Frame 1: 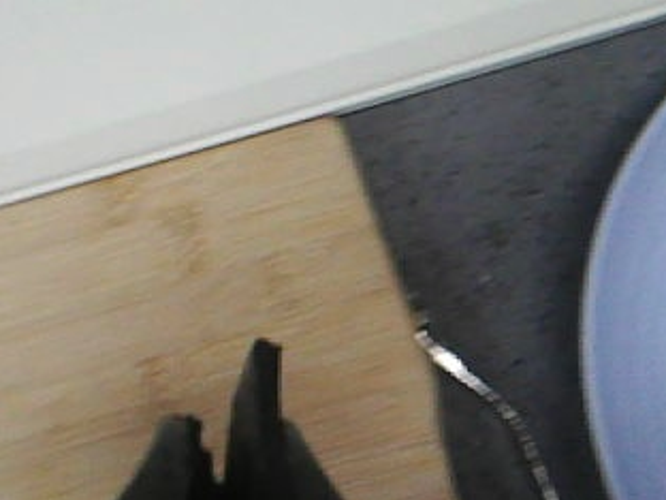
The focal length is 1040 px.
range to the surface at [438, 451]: 26.7cm
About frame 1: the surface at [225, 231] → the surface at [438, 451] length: 8.0cm
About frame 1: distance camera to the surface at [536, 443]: 28.4cm
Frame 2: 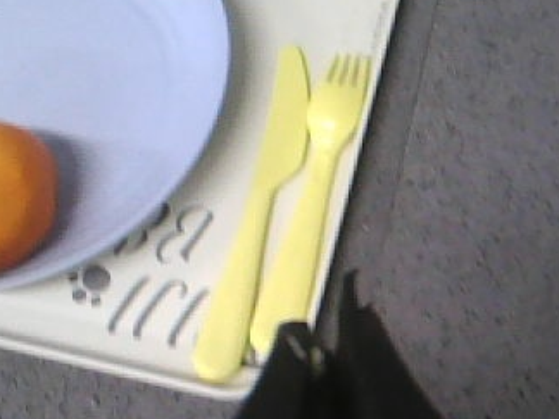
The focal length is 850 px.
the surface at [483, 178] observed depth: 39.4cm
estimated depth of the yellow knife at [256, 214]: 39.6cm
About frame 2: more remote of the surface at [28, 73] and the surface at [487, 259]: The surface at [28, 73]
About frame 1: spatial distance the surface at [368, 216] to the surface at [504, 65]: 6.1cm
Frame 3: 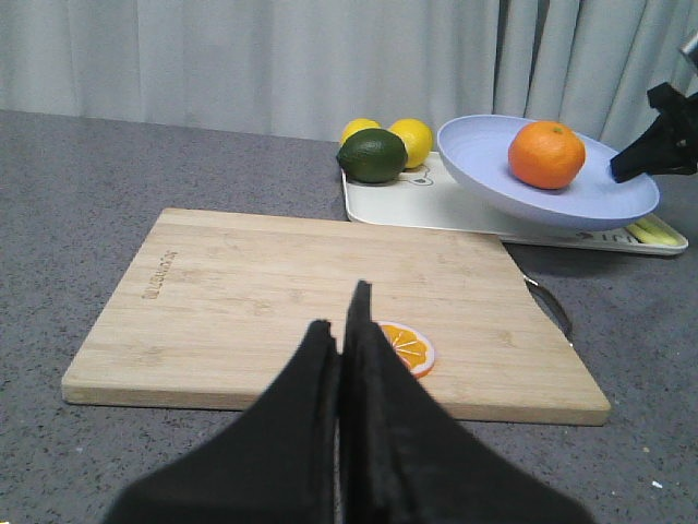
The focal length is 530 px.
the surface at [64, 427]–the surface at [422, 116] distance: 66.3cm
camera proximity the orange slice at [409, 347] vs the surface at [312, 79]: The orange slice at [409, 347]
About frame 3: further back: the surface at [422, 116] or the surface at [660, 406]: The surface at [422, 116]
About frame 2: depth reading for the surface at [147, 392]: 37.9cm
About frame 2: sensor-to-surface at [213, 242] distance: 39.8cm
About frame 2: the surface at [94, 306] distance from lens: 39.4cm
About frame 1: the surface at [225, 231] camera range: 28.0cm
